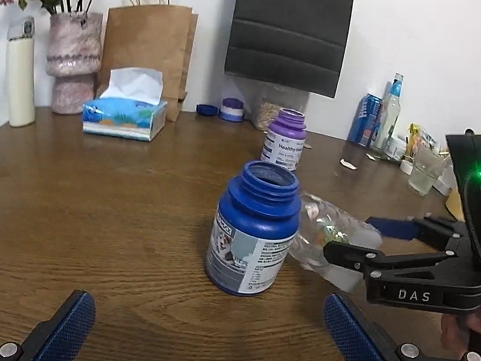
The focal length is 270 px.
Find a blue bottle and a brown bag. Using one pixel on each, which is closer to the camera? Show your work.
Blue bottle: at (255, 226), depth ≈ 17.9 cm
Brown bag: at (143, 35), depth ≈ 48.3 cm
Comparison: 17.9 < 48.3
Closer to the camera: blue bottle
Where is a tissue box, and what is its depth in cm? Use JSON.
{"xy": [111, 117], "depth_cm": 42.0}
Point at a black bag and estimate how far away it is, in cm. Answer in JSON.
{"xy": [292, 16], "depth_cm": 42.6}
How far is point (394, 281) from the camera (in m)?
0.132
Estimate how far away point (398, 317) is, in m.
0.212
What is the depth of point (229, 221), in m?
0.188
